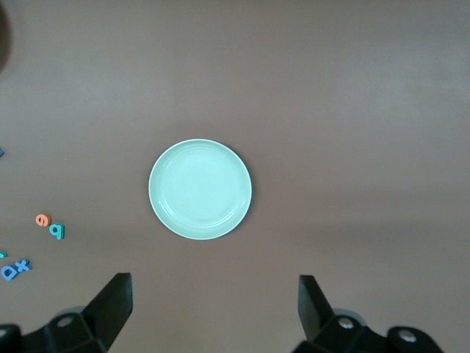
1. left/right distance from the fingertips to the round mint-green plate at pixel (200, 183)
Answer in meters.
0.058 meters to the left
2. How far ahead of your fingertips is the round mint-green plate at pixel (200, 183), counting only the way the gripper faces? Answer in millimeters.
about 400 millimeters
